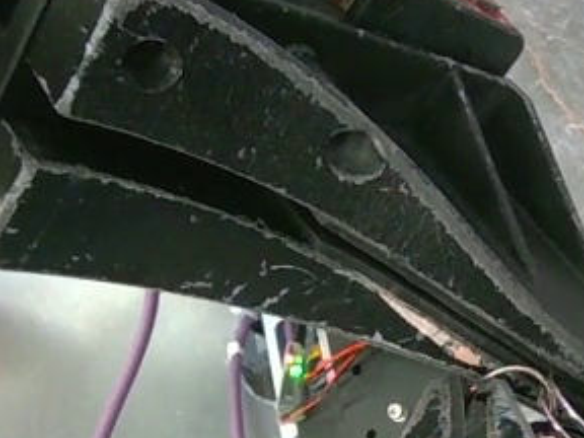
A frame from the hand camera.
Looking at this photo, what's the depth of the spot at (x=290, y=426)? roughly 50.8 cm
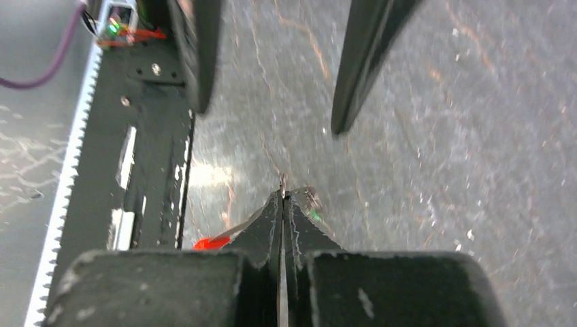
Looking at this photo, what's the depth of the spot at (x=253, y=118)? roughly 36.6 cm
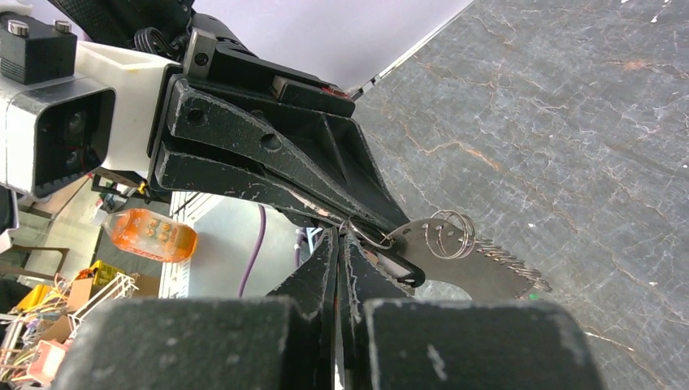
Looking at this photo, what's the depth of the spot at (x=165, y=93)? roughly 15.7 cm
